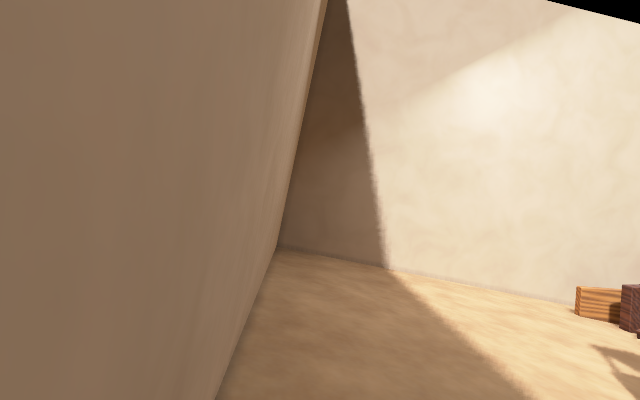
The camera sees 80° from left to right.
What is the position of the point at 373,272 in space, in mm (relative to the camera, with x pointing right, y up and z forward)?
(439, -594, 3105)

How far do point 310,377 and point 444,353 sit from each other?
706mm

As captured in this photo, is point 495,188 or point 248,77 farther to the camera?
point 495,188

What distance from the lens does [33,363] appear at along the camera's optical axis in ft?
0.524

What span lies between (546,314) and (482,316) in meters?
0.882

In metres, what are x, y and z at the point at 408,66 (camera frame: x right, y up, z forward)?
(0.796, 1.201, 3.409)

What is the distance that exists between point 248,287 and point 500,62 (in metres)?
3.296

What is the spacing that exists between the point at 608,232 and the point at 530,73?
5.448ft

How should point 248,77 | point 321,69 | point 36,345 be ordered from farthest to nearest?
point 321,69 → point 248,77 → point 36,345

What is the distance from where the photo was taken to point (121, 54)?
6.98 inches

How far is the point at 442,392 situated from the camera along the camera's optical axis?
47.30 inches

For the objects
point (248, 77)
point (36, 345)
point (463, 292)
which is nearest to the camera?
point (36, 345)

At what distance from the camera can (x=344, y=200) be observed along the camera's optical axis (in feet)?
11.181

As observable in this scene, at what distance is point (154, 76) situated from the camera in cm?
21.7

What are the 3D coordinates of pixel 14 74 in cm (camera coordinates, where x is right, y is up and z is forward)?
(-9.5, 3.9, 11.8)

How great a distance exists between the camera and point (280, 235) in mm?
3384

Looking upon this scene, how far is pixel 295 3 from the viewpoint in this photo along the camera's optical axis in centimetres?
85.6

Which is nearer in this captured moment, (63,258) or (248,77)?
(63,258)

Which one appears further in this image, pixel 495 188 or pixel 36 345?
pixel 495 188

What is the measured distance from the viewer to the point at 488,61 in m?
3.449

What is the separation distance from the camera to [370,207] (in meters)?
3.423

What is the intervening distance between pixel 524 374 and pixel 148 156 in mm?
1736

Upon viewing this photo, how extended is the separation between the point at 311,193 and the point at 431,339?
75.19 inches
